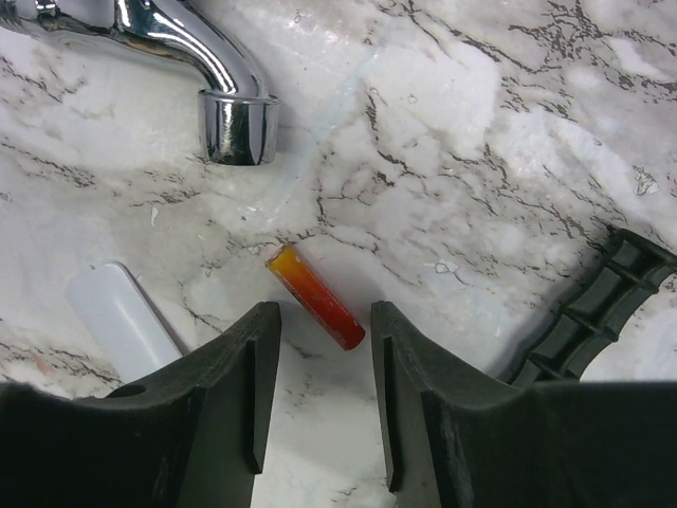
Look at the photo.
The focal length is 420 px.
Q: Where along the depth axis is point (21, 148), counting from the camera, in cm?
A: about 13.6 centimetres
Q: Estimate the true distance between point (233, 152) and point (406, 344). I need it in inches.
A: about 2.7 inches
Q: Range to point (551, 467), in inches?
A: about 1.2 inches
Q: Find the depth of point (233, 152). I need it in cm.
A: about 11.4 centimetres
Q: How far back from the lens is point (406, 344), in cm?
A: about 9.8 centimetres
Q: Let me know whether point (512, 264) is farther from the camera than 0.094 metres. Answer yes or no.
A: yes
